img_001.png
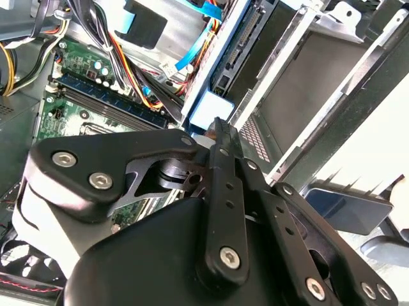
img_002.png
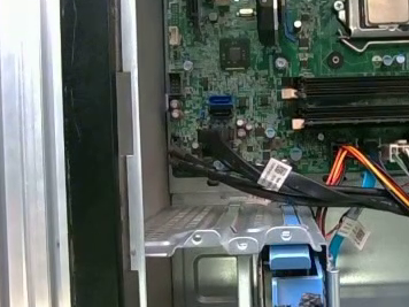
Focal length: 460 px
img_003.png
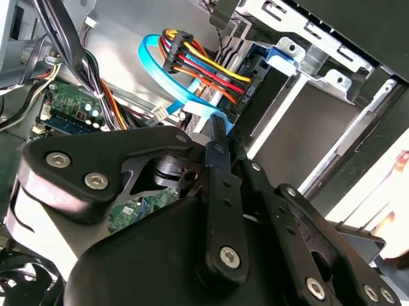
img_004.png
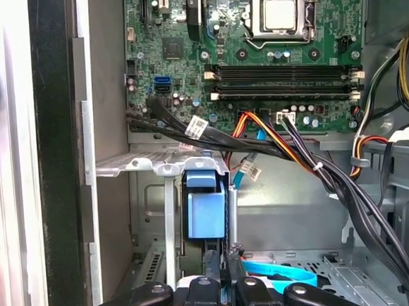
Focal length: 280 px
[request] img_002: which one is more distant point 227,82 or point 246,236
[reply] point 227,82
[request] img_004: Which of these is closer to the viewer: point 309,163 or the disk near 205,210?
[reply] the disk near 205,210
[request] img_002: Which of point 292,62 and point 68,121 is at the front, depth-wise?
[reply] point 68,121
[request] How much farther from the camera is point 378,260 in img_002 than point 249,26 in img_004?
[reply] 4.5 cm
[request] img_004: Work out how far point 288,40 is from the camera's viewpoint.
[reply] around 28.6 cm
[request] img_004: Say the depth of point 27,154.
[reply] around 31.3 cm
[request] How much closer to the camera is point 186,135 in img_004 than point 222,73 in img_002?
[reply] 8.5 cm
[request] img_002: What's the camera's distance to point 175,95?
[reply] around 32.0 cm
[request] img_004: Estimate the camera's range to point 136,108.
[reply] around 29.1 cm
